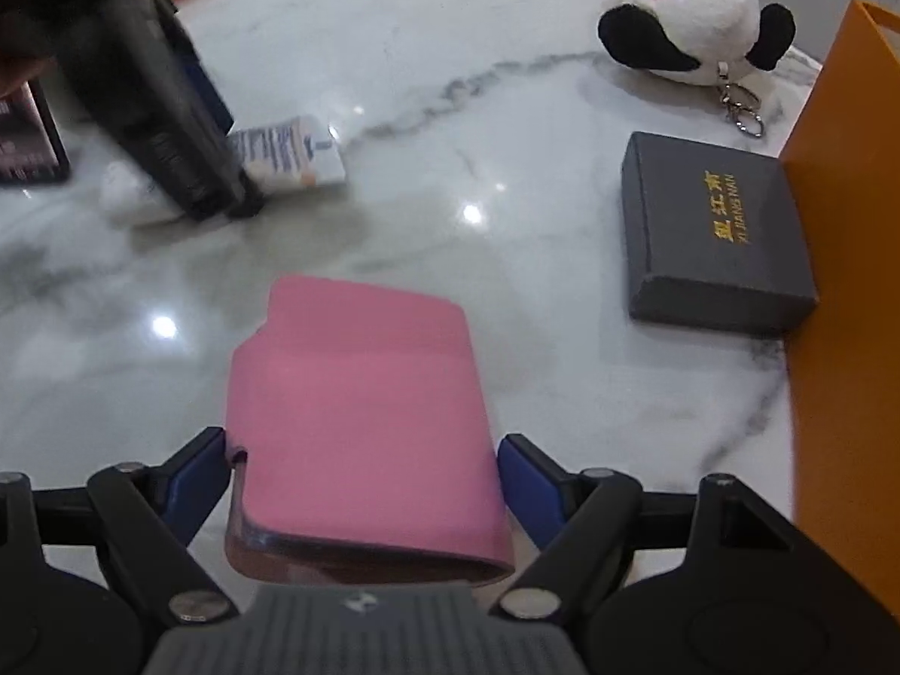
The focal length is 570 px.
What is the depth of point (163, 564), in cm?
6.5
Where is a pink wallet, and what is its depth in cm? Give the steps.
Position in the image: (357, 417)
Opposite edges: (227, 415), (489, 437)
Apparent span = √((489 - 227)² + (437 - 415)²) = 263 px
Real span ≈ 6.3 cm
Distance from the camera = focal length × real span / apparent span = 570 × 6.3 / 263 = 13.7 cm
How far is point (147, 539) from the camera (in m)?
0.071
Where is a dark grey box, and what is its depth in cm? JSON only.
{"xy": [716, 251], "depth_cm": 17.4}
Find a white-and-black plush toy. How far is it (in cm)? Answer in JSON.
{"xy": [683, 19], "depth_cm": 21.7}
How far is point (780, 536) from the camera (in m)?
0.062
